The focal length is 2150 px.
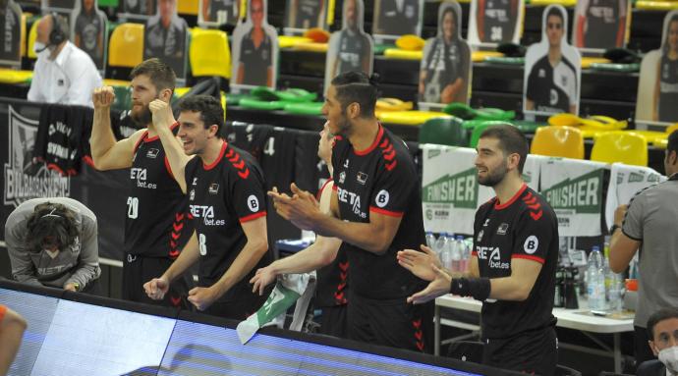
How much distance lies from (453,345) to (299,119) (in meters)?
9.33

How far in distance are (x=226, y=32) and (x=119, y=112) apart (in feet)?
22.7

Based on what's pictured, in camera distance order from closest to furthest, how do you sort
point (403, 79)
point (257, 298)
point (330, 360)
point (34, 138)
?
point (330, 360), point (257, 298), point (34, 138), point (403, 79)

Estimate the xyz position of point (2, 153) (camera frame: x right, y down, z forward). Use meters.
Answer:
(-2.82, -0.29, 18.03)

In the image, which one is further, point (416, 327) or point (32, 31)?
point (32, 31)

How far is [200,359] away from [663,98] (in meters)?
10.2

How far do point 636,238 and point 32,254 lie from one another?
305 cm

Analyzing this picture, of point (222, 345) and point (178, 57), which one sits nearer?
point (222, 345)

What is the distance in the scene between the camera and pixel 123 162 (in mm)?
11748

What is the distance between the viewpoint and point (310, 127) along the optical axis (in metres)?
19.7

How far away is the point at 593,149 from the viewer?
15120 mm

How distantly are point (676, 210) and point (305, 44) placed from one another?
12.7 m

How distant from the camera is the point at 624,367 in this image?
42.2 ft

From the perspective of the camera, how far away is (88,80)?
2026cm

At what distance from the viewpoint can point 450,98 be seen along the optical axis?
19.8m

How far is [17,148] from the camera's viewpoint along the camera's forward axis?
1777 centimetres

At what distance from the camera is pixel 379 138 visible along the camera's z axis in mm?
9331

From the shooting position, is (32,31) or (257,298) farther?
(32,31)

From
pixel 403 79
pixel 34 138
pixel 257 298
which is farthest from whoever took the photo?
pixel 403 79

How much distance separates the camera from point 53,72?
20548 millimetres

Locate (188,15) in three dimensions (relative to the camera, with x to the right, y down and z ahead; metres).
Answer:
(-1.80, -2.07, 25.71)

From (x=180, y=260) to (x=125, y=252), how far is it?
1152 millimetres

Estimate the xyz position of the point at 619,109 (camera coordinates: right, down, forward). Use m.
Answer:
(2.60, -0.73, 19.92)
